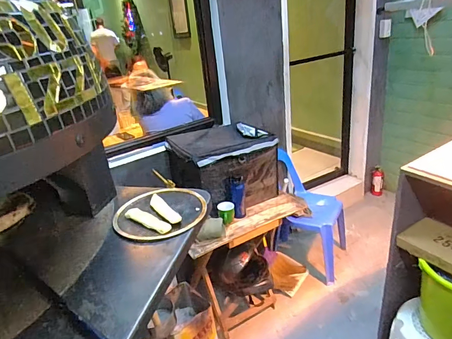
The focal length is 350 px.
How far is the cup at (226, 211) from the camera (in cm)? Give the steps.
Opposite edges: (225, 201), (225, 225)
True size ≈ 11.8 cm
Size in the image = 225 - 201 = 24 px
Distance = focal length · true size / size in the image = 350 · 11.8 / 24 = 172.1 cm
